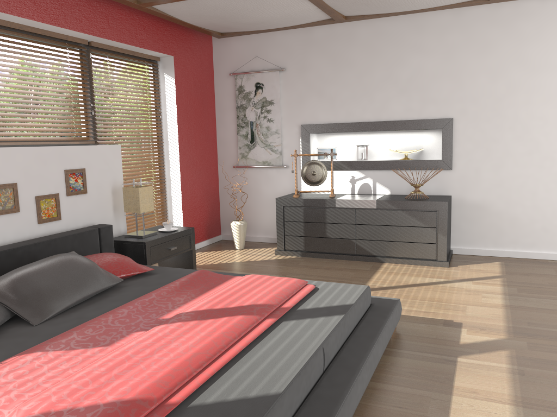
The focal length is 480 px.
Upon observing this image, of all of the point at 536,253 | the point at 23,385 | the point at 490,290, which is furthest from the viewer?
the point at 536,253

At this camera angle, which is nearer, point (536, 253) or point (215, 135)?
point (536, 253)

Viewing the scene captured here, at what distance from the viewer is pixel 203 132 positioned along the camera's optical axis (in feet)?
18.3

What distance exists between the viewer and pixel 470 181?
4.78 meters

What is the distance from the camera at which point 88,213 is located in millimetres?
3872

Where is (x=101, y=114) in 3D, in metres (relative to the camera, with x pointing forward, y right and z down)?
(4.36, -1.59, -0.85)

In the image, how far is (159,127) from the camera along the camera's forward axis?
16.8 ft

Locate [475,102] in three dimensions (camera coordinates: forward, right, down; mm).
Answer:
(4667, 1908, -1024)

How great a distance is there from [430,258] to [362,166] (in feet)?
4.09

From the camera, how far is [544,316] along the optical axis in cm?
316

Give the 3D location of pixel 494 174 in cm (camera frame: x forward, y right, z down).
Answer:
(469, 210, -33)

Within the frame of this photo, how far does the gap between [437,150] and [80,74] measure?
3.56 m

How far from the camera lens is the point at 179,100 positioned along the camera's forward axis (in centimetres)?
512

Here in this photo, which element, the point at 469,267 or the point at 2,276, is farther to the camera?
the point at 469,267

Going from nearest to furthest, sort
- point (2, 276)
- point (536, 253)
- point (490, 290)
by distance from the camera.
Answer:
point (2, 276) → point (490, 290) → point (536, 253)

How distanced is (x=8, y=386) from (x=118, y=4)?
11.6 ft

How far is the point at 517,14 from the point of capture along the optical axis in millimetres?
4428

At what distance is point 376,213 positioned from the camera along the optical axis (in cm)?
463

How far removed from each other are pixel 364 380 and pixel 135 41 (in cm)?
371

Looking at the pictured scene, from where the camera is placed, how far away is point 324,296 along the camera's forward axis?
2732 millimetres

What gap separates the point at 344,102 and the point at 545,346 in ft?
10.5

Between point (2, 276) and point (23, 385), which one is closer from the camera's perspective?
point (23, 385)

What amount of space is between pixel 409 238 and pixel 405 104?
1.40 m
